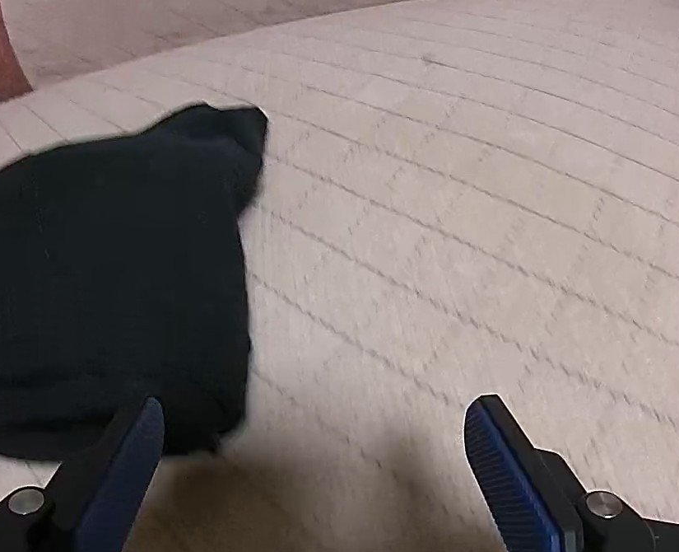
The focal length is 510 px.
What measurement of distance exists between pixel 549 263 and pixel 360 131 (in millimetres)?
140

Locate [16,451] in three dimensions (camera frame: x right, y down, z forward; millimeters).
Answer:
(-136, 77, 175)

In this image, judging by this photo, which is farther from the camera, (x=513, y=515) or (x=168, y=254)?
(x=168, y=254)

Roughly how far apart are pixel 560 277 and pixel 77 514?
0.20 metres

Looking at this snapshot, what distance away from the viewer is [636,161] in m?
0.24

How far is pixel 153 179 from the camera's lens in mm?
206

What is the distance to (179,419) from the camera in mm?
163

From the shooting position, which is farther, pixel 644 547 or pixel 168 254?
pixel 168 254

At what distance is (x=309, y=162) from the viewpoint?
28.0 centimetres

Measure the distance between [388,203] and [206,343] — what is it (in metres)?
0.12

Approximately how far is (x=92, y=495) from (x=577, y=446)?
150 millimetres

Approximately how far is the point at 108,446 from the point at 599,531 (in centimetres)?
9.0

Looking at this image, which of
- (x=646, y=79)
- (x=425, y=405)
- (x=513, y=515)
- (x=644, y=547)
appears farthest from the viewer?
(x=646, y=79)

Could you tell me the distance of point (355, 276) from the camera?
0.22 m

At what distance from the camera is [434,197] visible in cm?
24.7

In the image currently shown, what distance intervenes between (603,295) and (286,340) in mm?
135

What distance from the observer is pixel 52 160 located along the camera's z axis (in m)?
0.23

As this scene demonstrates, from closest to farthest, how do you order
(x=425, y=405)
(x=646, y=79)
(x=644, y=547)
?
1. (x=644, y=547)
2. (x=425, y=405)
3. (x=646, y=79)

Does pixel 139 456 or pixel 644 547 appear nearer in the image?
pixel 644 547

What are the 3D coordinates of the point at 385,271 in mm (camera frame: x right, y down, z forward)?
(20, -2, 222)

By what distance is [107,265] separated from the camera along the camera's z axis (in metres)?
0.18

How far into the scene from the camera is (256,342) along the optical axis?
8.23 inches

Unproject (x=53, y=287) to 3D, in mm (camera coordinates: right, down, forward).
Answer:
(-109, 5, 172)
